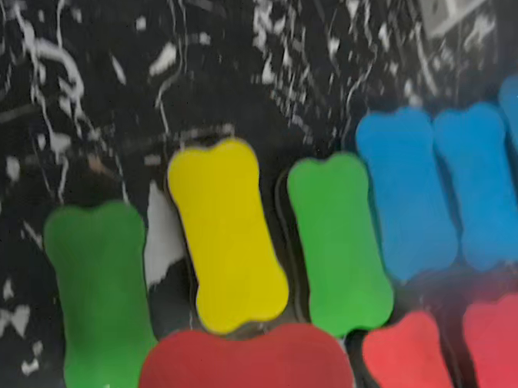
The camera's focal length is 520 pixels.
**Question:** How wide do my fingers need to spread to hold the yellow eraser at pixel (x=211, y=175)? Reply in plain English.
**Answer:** Approximately 1.3 inches.

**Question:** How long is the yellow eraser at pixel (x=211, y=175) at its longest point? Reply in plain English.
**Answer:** I make the yellow eraser at pixel (x=211, y=175) about 2.7 inches.

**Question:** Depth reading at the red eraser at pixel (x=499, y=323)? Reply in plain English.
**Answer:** 9.3 inches from the camera.

